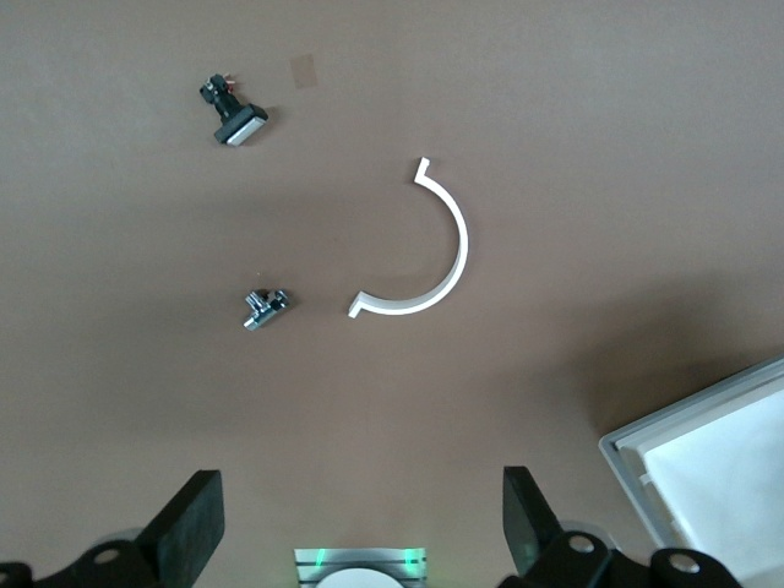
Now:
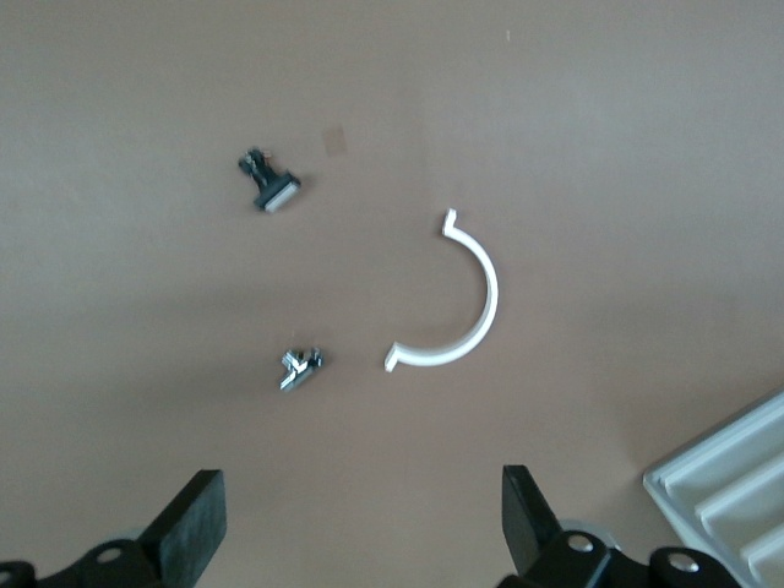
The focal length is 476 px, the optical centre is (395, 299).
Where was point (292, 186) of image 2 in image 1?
[256, 119]
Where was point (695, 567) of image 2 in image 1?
on the gripper
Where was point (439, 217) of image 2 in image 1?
[412, 163]
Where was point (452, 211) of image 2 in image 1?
[425, 158]
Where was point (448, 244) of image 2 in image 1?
[421, 192]
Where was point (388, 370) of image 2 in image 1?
[352, 317]
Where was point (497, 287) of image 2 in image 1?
[468, 241]
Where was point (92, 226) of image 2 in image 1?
[50, 148]
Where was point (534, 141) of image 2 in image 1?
[521, 84]
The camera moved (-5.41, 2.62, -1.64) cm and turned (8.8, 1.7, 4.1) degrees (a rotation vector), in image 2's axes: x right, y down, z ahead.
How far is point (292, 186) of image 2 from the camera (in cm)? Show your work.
In image 1: (256, 119)
Lens distortion: small
Without the rotation = (256, 119) rotated by (-8.8, -1.7, -4.1) degrees = (237, 208)
Parallax in x = 237 - 292 = -55 px
Pixels from centre = 237 - 395 = -158 px
Depth = (focal length * move right - pixels from centre * move ahead) / parallax = (476 * (-5.41) - (-158) * (-1.64)) / (-55) = (-2575.16 - 259.12) / (-55) = -2834.28 / (-55) = 51.5 cm
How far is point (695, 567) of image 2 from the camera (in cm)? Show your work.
In image 1: it moves with the camera, so can't triangulate
Depth by eye ≈ 9.2 cm
